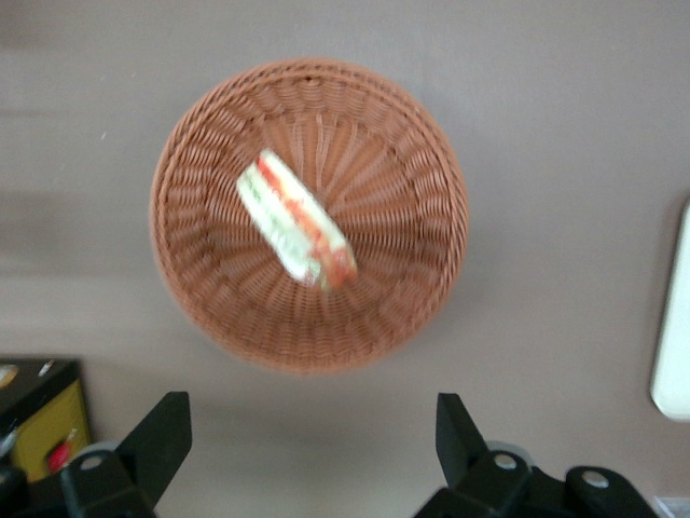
(1) Tell me the up/down offset of the basket located at (364, 148) relative to the end effector's line of sight in the wrist image. In cm, please.
Solution: It's 12.3 cm up.
(2) How far do the fingertips need to slide left or right to match up with the basket located at (364, 148)? In cm, please.
Solution: 3.0 cm to the right, approximately.
(3) Project the fingertip-to-basket located at (364, 148) vector onto the approach axis: how long is it? In cm, please.
Solution: 26.9 cm more.
